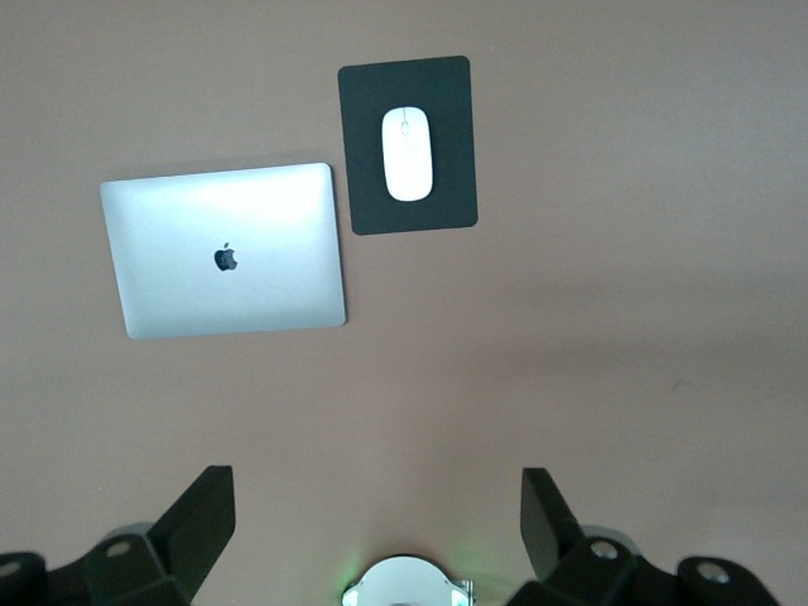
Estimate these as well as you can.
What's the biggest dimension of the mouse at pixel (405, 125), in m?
0.11 m or so.

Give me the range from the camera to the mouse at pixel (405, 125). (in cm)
Looks like 60 cm.

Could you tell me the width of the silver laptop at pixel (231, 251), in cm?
My estimate is 21 cm.

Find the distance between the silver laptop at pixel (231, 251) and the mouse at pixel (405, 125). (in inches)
Close to 11 in.

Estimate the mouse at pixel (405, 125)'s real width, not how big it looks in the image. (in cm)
It measures about 6 cm.

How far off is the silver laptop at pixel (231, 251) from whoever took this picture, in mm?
641 mm or so.

